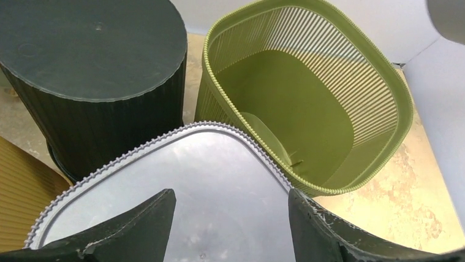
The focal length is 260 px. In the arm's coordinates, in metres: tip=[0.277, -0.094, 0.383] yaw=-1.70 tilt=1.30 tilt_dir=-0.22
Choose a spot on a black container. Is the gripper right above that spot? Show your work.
Black container: pixel (90, 54)
Spot straight below the gripper: (207, 217)
Offset right in the image ≈ -0.123 m
Offset up in the image ≈ 0.153 m
Image right, in the arm's axes = (cos(yaw), sin(yaw)) = (cos(-1.70), sin(-1.70)) = (-0.129, -0.992)
Image up, in the arm's axes = (-sin(yaw), cos(yaw)) = (0.992, -0.129)
Move = offset right * image right + offset up * image up = -0.123 * (-0.129, -0.992) + 0.153 * (0.992, -0.129) = (0.168, 0.102) m
Goal = tip + move = (0.277, -0.094) + (0.168, 0.102) = (0.445, 0.008) m
Distance to move = sqrt(0.168^2 + 0.102^2) = 0.197 m
Lined up (within 0.02 m)? 0.197 >= 0.02, so no
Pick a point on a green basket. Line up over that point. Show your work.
Green basket: pixel (302, 85)
Spot straight below the gripper: (207, 217)
Offset right in the image ≈ 0.181 m
Offset up in the image ≈ 0.269 m
Image right, in the arm's axes = (cos(yaw), sin(yaw)) = (cos(-1.70), sin(-1.70)) = (-0.129, -0.992)
Image up, in the arm's axes = (-sin(yaw), cos(yaw)) = (0.992, -0.129)
Move = offset right * image right + offset up * image up = 0.181 * (-0.129, -0.992) + 0.269 * (0.992, -0.129) = (0.243, -0.214) m
Goal = tip + move = (0.277, -0.094) + (0.243, -0.214) = (0.520, -0.308) m
Distance to move = sqrt(0.243^2 + (-0.214)^2) = 0.324 m
Lined up to begin with (within 0.02 m)? 0.324 >= 0.02, so no
